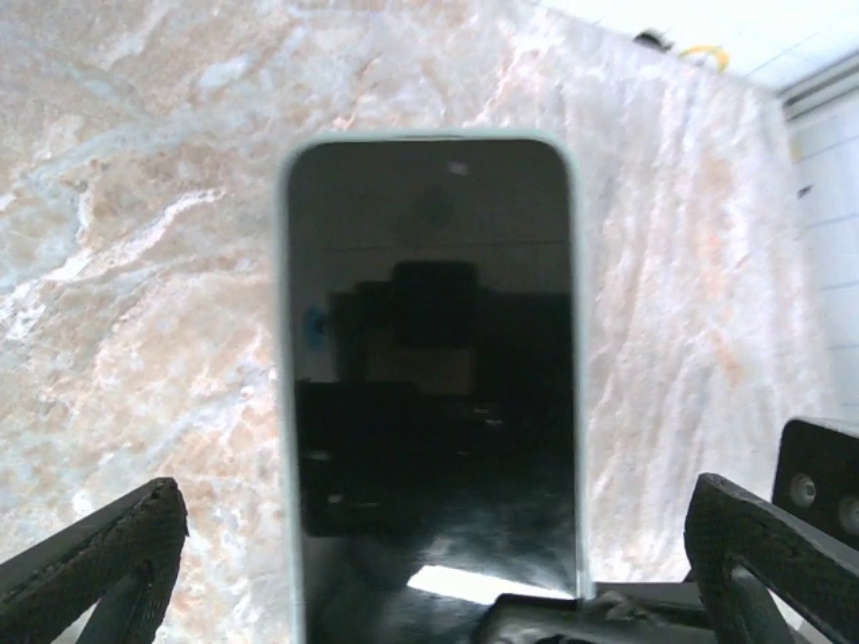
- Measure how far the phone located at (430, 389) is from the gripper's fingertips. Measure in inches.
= 1.4
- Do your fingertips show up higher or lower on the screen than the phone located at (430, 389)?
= lower
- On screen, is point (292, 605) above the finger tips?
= no
